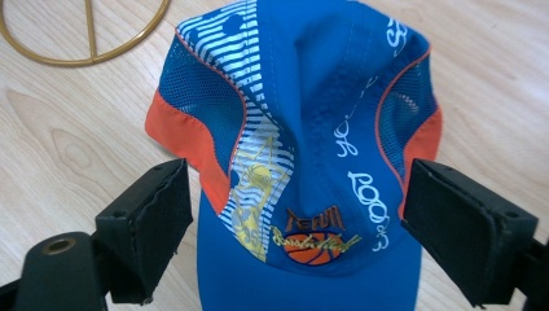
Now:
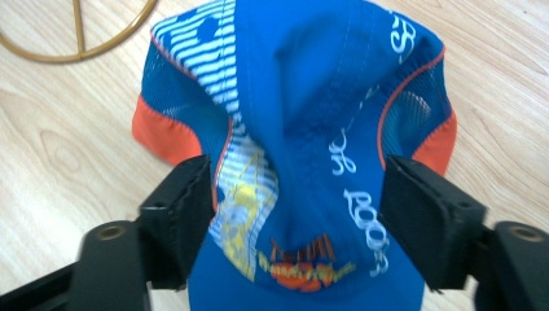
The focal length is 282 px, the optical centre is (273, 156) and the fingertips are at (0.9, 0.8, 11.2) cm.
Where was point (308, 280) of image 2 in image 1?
[319, 250]
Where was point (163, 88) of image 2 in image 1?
[181, 82]
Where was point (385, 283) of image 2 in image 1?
[387, 259]
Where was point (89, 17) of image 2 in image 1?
[101, 25]
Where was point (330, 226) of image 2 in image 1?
[339, 200]
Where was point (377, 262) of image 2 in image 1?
[379, 239]
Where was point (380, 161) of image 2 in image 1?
[377, 147]
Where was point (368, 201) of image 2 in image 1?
[369, 181]
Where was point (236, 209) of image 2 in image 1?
[250, 190]
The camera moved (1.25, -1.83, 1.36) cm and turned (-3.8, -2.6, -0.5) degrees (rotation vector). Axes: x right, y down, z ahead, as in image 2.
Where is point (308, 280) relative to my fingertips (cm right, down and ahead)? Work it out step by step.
Match in image 1: (319, 250)
Lens distortion: small
With the camera's turn undone = (319, 250) rotated by (3.8, 2.6, 0.5) degrees = (330, 231)
Parallax in y = 231 - 280 = -49 px
Pixels from centre = 231 - 156 = 75 px
Depth = (focal length * move down - pixels from centre * move ahead) / parallax = (282 * (-1.83) - 75 * 1.36) / (-49) = (-516.06 - 102) / (-49) = -618.06 / (-49) = 12.6 cm
Right of the camera = (x - centre x) * depth / focal length = (308 - 273) * 12.6 / 282 = 1.6 cm
Down from the camera = (y - centre y) * depth / focal length = (280 - 156) * 12.6 / 282 = 5.5 cm
Offset = (right, down, depth) - fingertips = (1.6, 5.5, 12.6) - (0.9, 0.8, 11.2) = (0.7, 4.7, 1.4) cm
Between the fingers? no
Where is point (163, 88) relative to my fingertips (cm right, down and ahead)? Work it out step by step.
Match in image 1: (181, 82)
Lens distortion: small
With the camera's turn undone = (181, 82) rotated by (3.8, 2.6, 0.5) degrees = (194, 62)
Parallax in x = 194 - 163 = 31 px
Pixels from centre = 194 - 273 = -79 px
Depth = (focal length * move right - pixels from centre * move ahead) / parallax = (282 * 1.25 - (-79) * 1.36) / 31 = (352.5 - (-107.44)) / 31 = 459.94 / 31 = 14.8 cm
Right of the camera = (x - centre x) * depth / focal length = (163 - 273) * 14.8 / 282 = -5.8 cm
Down from the camera = (y - centre y) * depth / focal length = (88 - 156) * 14.8 / 282 = -3.6 cm
Offset = (right, down, depth) - fingertips = (-5.8, -3.6, 14.8) - (0.9, 0.8, 11.2) = (-6.7, -4.4, 3.6) cm
Between the fingers? no
